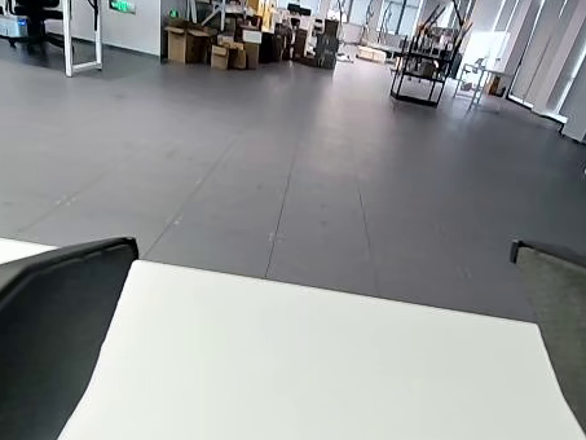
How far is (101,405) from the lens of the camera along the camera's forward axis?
0.273 m

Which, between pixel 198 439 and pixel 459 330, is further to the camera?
pixel 459 330

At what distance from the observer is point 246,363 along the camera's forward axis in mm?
320

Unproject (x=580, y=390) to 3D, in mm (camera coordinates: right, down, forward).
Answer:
(55, 33, 71)

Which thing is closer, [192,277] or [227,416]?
[227,416]

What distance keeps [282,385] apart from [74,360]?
24.9 centimetres

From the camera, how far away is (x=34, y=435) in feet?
0.232

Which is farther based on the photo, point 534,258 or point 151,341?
point 151,341

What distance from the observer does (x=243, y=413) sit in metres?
0.281

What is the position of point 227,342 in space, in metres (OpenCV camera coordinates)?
(-0.055, 0.103, 0.337)

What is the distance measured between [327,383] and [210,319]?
11.9 centimetres

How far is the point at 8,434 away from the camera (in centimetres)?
6.5

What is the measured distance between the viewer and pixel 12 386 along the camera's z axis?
0.214 feet

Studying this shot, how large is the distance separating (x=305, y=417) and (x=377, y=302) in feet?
0.532

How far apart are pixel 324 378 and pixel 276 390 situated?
0.041m

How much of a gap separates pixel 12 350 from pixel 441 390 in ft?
1.095

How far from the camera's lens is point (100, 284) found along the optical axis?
87mm

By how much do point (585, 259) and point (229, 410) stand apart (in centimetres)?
26.5

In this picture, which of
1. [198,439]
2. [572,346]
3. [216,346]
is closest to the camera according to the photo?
[572,346]

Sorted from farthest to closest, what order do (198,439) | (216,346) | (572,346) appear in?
(216,346) > (198,439) > (572,346)

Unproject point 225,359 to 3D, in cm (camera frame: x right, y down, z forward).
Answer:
(-5.4, 11.2, 32.1)

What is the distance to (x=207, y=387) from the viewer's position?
0.296m

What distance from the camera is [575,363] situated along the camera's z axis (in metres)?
0.072
